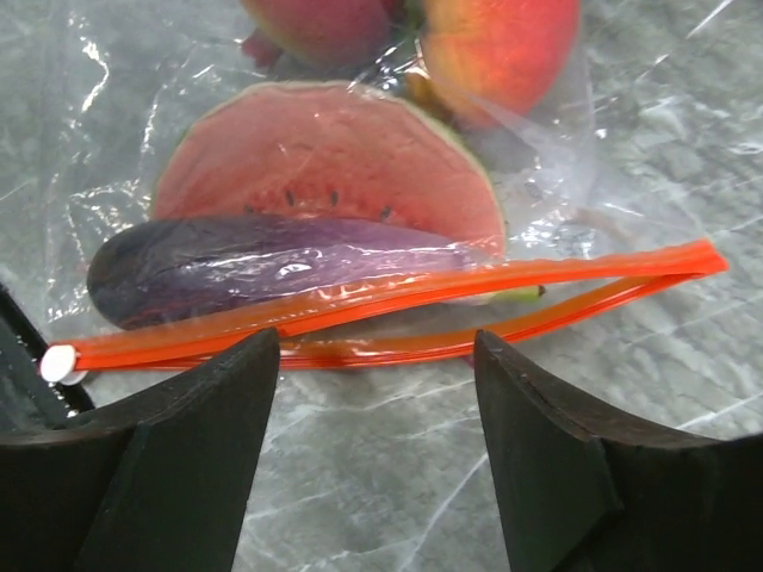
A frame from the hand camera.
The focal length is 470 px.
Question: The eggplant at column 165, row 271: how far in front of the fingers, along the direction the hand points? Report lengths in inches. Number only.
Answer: 1.3

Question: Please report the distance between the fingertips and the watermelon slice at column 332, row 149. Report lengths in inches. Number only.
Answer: 2.9

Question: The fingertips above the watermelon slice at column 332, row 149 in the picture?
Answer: no

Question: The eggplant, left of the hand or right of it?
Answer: left

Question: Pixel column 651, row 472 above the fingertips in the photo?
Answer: no

